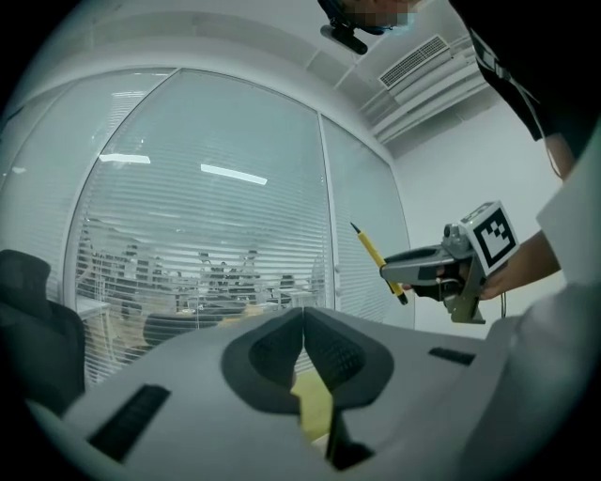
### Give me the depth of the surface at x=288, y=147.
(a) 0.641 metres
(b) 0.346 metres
a

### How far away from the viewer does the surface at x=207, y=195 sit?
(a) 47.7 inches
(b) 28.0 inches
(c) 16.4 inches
c

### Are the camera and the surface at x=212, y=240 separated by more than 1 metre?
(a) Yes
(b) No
b

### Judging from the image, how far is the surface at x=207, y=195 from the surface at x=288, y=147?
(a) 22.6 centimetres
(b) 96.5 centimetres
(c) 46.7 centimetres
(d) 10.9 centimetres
c

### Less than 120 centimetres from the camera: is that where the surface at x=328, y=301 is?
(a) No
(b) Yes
b

